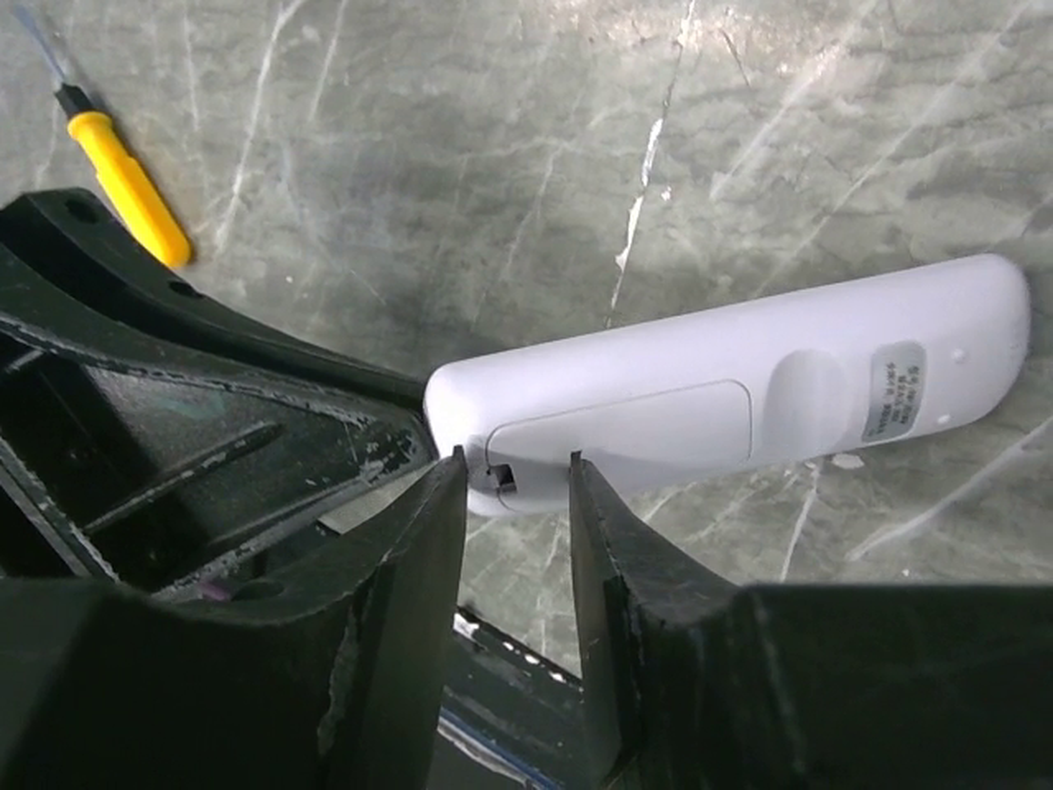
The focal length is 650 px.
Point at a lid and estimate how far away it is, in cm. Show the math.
Pixel: (617, 433)
Opposite edges: (503, 471), (749, 421)
Span in pixels = √((749 - 503)² + (471 - 421)²) = 251 px
Physical span ≈ 5.7 cm
Depth = focal length · physical span / span in pixels = 650 · 5.7 / 251 = 14.8 cm
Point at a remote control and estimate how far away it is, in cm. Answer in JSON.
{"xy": [723, 395], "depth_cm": 14.5}
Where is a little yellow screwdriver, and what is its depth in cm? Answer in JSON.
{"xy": [129, 195], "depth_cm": 30.2}
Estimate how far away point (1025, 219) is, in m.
0.156
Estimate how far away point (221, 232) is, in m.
0.299
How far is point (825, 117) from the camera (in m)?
0.171
